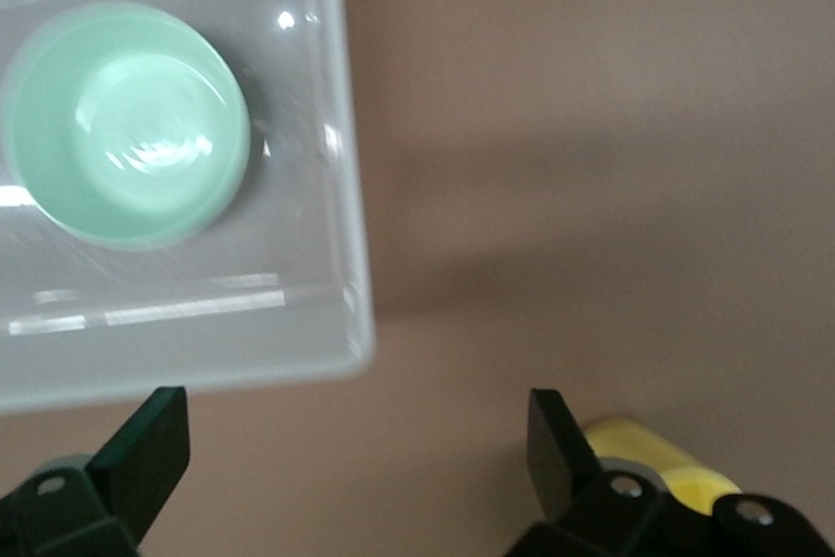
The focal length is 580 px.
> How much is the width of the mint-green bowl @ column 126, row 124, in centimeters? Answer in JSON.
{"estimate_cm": 12.5}
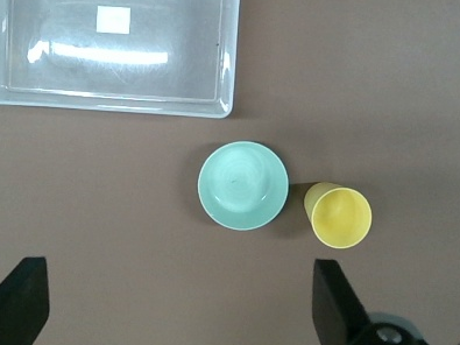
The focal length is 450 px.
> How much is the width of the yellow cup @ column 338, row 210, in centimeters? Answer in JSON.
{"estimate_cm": 7.5}
